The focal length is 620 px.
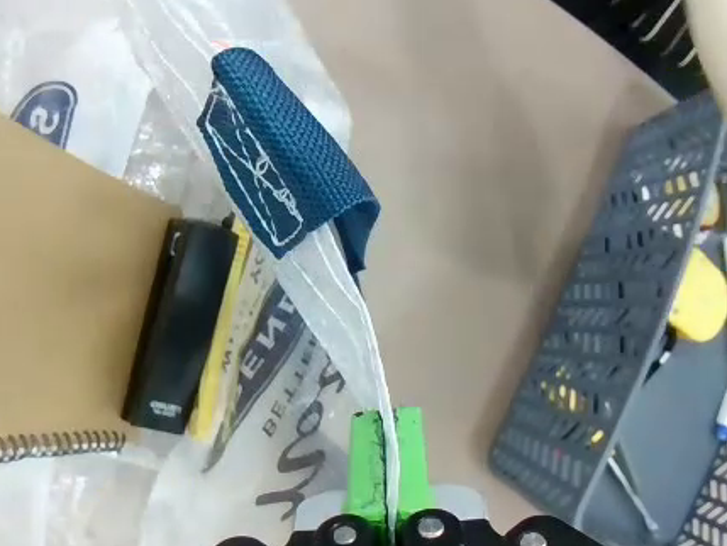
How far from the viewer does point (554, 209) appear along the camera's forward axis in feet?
1.305

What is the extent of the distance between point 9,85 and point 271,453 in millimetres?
286

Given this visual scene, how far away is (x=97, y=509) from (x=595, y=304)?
31.8 centimetres

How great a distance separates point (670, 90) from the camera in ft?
1.456

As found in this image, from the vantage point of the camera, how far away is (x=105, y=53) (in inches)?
14.00

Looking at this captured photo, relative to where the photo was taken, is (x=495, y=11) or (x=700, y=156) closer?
(x=700, y=156)

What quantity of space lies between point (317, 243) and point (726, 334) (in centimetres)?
40.1

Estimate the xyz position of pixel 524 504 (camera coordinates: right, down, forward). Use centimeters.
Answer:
(10.7, 14.9, 37.5)

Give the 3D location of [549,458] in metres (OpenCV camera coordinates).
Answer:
(0.099, 0.096, 0.305)

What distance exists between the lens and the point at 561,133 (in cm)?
40.4

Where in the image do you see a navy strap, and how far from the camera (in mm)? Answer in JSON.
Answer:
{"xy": [278, 167], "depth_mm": 143}

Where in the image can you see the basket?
(643, 389)

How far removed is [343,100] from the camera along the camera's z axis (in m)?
0.378

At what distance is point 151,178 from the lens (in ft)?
1.152

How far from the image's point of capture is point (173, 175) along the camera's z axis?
1.160ft

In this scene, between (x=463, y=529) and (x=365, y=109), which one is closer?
(x=463, y=529)

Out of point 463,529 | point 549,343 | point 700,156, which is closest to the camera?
point 463,529

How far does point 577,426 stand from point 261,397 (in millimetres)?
169

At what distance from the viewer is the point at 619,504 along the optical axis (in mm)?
388
